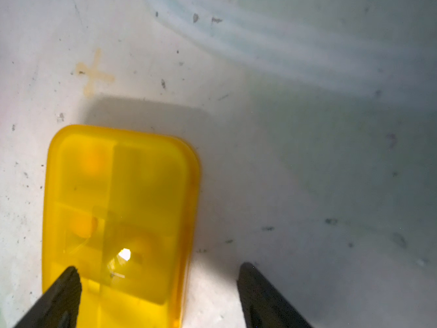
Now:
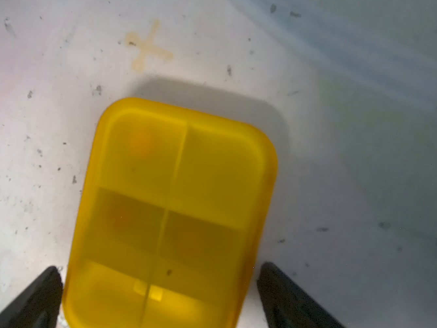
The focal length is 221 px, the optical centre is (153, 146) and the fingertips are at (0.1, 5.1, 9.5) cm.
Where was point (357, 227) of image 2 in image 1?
[303, 225]
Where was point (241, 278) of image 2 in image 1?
[178, 278]
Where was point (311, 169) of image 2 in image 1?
[249, 169]
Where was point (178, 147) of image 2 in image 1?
[111, 164]
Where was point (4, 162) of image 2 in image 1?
[3, 185]
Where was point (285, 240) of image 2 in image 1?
[233, 240]
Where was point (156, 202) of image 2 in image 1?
[100, 214]
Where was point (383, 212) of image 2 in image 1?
[328, 208]
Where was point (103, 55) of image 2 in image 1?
[61, 87]
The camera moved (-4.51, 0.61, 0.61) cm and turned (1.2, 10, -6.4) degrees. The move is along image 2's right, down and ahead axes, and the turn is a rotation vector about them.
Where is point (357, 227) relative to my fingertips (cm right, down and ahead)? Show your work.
In image 1: (303, 225)
Lens distortion: small
Corrected for the turn = (303, 225) rotated by (-1.2, -10, 6.4) degrees = (244, 236)
Disparity in x = 244 − 357 = -113 px
Pixels from centre = 244 − 153 = 91 px
Depth = (focal length × move right − pixels from centre × move ahead) ÷ disparity = (221 × (-4.51) − 91 × 0.61) ÷ (-113) = (-996.71 − 55.51) ÷ (-113) = -1052.22 ÷ (-113) = 9.3 cm
Right of the camera ≈ 8.6 cm
Down from the camera ≈ 3.2 cm
Offset = (right, down, depth) − fingertips = (8.6, 3.2, 9.3) − (0.1, 5.1, 9.5) = (8.5, -1.9, -0.2) cm
Between the fingers? no
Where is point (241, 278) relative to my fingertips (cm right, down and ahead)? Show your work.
In image 1: (178, 278)
Lens distortion: small
Corrected for the turn = (178, 278) rotated by (-1.2, -10, 6.4) degrees = (124, 284)
Disparity in x = 124 − 241 = -117 px
Pixels from centre = 124 − 153 = -29 px
Depth = (focal length × move right − pixels from centre × move ahead) ÷ disparity = (221 × (-4.51) − (-29) × 0.61) ÷ (-117) = (-996.71 − (-17.69)) ÷ (-117) = -979.02 ÷ (-117) = 8.4 cm
Right of the camera ≈ 3.3 cm
Down from the camera ≈ 4.7 cm
Offset = (right, down, depth) − fingertips = (3.3, 4.7, 8.4) − (0.1, 5.1, 9.5) = (3.2, -0.4, -1.1) cm
Between the fingers? maybe
